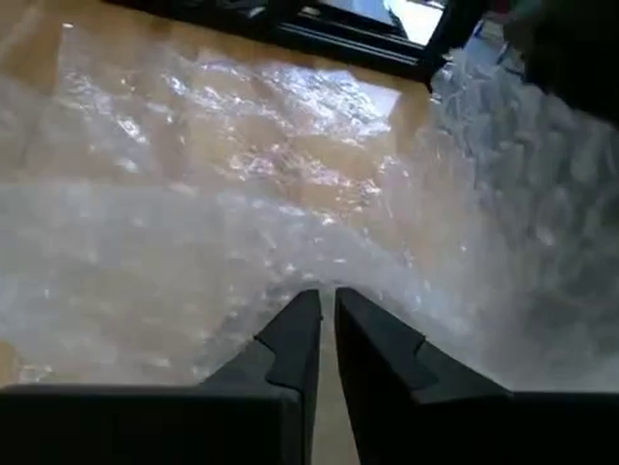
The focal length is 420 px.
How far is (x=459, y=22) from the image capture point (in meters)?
0.509

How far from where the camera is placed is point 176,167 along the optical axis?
1.057ft

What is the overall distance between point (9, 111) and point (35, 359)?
8.33 inches

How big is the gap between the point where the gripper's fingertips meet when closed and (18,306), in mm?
196

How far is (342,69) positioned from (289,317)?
1.614 feet

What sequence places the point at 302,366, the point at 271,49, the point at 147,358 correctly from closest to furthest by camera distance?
the point at 302,366 → the point at 147,358 → the point at 271,49

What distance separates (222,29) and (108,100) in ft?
0.681

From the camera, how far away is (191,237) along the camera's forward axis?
0.280m

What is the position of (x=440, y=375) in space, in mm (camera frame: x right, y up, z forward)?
(20, -22, 64)

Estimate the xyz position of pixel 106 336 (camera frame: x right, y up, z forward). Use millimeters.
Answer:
(-113, -58, 225)

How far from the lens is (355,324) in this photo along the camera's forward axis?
0.087m

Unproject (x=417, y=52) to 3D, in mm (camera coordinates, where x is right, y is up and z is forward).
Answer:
(144, 241, 568)

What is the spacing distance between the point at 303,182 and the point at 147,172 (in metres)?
0.125

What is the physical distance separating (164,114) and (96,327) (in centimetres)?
20.6

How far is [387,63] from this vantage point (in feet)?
1.798

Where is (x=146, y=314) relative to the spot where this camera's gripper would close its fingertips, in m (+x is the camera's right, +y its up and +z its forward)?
(-0.100, -0.027, 0.129)

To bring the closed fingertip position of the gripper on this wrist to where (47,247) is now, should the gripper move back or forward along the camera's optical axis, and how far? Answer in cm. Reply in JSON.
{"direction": "forward", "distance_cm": 13.6}

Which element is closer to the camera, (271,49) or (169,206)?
(169,206)

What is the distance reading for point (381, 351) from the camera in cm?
7.3

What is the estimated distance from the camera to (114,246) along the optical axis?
25.9cm

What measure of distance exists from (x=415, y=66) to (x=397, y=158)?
0.658 ft

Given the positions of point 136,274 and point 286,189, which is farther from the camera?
point 286,189

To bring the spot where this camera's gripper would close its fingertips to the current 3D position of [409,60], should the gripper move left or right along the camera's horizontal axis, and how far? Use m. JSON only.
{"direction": "right", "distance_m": 0.126}

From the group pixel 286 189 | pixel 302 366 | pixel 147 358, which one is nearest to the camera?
pixel 302 366

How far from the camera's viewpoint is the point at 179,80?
0.404m

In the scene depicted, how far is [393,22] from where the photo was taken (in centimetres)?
60.0
